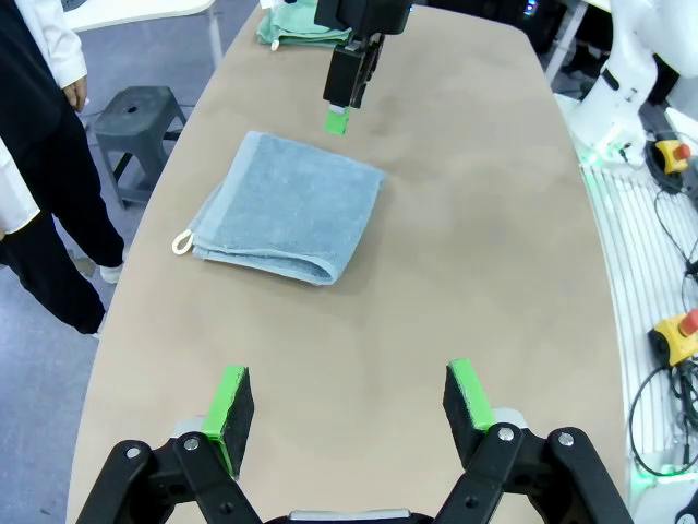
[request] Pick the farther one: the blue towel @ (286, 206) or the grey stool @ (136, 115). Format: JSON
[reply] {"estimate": "grey stool"}
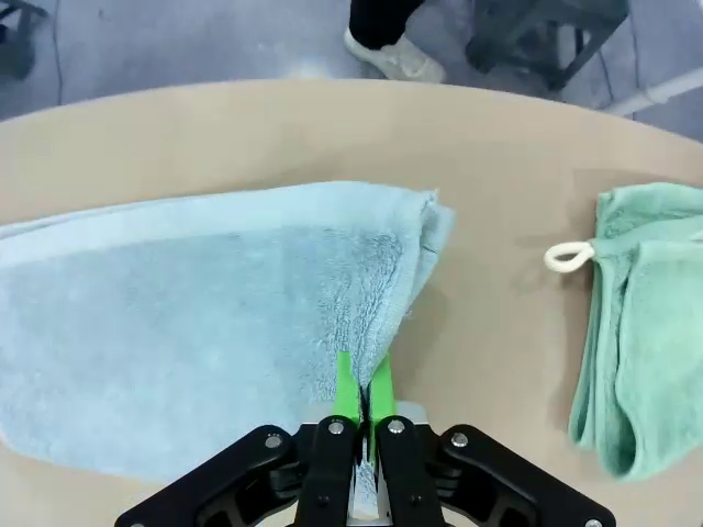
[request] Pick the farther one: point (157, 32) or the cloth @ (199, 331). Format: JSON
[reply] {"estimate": "point (157, 32)"}
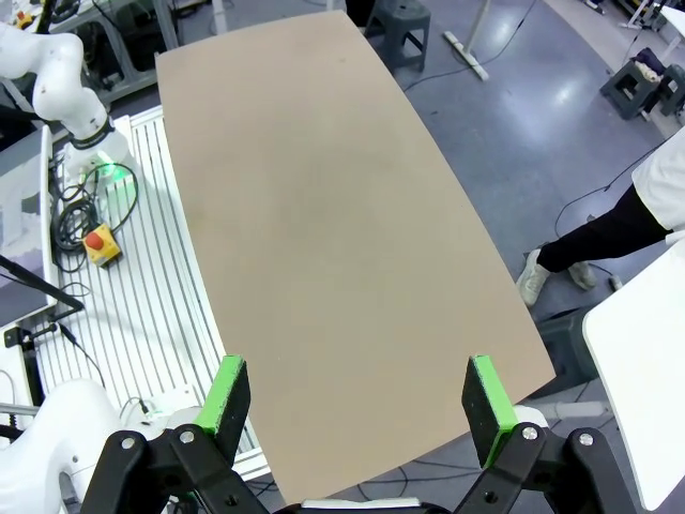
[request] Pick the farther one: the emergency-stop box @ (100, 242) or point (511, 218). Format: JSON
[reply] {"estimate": "point (511, 218)"}
